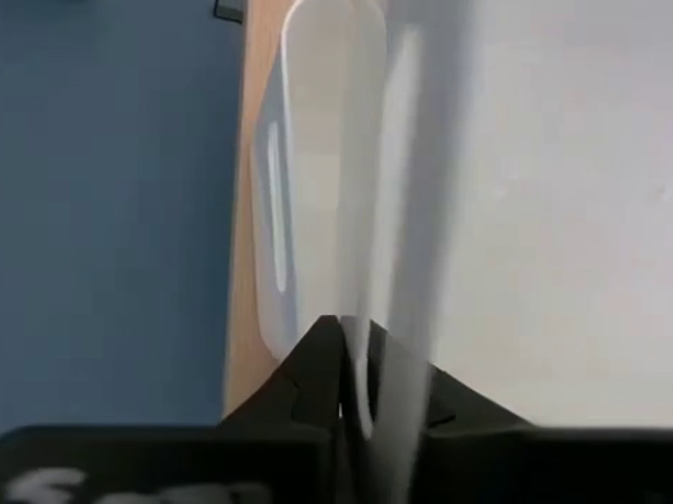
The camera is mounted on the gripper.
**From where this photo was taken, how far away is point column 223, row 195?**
35.4cm

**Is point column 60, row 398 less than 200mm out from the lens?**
no

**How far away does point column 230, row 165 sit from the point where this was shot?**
35.9cm

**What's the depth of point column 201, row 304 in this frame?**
33.3cm

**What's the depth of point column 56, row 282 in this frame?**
29.6cm

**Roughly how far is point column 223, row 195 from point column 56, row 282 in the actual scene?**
13.5cm

